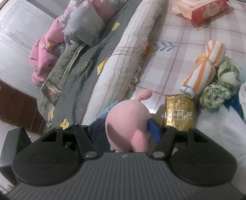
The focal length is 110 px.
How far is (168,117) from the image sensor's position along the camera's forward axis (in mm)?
179

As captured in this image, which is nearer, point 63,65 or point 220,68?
point 220,68

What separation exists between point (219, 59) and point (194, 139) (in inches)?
6.51

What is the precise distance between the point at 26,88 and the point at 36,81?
118.4 centimetres

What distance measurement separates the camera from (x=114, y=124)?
129 mm

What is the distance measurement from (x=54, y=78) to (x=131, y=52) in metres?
0.449

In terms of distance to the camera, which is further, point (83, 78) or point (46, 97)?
point (46, 97)

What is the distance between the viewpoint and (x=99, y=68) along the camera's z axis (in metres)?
0.309

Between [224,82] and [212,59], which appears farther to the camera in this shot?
[212,59]

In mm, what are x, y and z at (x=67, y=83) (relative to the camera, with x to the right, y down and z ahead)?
(-261, -54, 467)

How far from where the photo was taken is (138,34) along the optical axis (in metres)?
0.271

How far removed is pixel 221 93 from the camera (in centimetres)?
11.9

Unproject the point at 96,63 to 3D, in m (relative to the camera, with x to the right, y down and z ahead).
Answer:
(-0.097, -0.108, 0.370)

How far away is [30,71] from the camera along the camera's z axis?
179.2 cm

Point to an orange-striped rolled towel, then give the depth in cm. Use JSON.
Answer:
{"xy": [204, 69], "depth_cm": 14.6}

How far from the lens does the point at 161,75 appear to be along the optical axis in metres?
0.251

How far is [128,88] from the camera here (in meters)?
0.271

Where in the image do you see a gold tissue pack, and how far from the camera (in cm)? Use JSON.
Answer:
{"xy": [179, 113], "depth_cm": 17.0}

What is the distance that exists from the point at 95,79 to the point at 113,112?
0.588 feet
